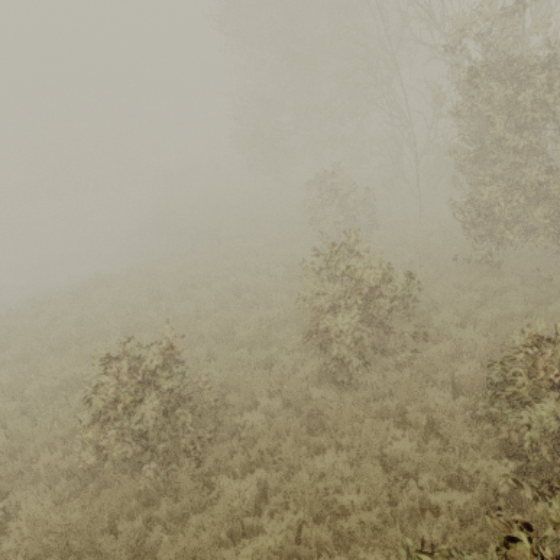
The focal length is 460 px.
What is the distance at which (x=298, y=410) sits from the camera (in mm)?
8205

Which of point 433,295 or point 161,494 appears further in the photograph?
point 433,295

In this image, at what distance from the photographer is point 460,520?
532 cm

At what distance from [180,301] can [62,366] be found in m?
4.06

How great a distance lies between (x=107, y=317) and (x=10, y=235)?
29960mm

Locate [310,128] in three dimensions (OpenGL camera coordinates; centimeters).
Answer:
(202, 914, -2948)

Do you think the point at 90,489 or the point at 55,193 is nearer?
the point at 90,489

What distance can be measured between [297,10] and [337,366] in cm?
2394

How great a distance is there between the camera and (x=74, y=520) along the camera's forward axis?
19.3ft

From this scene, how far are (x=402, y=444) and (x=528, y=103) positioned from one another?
7.14 metres

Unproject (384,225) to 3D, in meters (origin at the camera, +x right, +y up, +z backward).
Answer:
(4.28, 2.16, -18.73)

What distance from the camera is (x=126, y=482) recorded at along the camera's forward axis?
6538mm

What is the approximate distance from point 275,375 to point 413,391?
9.67 feet

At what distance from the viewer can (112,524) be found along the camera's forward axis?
5.94 meters

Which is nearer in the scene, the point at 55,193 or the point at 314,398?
the point at 314,398

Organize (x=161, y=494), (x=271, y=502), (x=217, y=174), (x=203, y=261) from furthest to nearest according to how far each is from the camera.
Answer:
1. (x=217, y=174)
2. (x=203, y=261)
3. (x=161, y=494)
4. (x=271, y=502)

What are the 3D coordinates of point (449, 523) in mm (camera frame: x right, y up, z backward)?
(2008, -2885, -5033)

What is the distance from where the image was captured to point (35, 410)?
8.92m

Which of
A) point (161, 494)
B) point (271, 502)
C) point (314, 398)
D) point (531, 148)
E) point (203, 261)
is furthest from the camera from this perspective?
point (203, 261)
